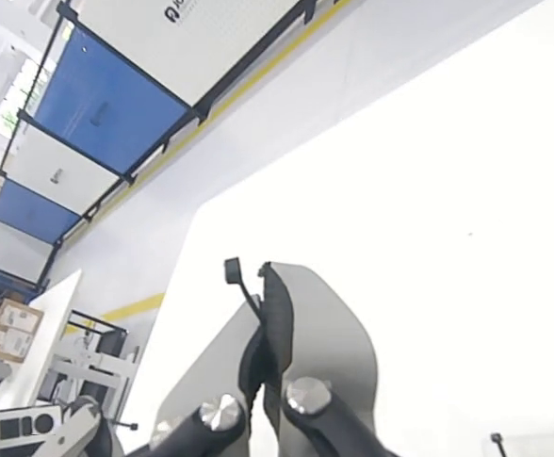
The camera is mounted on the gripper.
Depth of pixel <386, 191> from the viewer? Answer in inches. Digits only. 17.3
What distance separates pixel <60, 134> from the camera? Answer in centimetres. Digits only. 368.8
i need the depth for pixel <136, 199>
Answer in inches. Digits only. 140.8
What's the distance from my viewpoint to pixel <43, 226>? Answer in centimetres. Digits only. 498.6
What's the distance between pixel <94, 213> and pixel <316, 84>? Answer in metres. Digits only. 3.224
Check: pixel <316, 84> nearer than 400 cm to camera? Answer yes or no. Yes
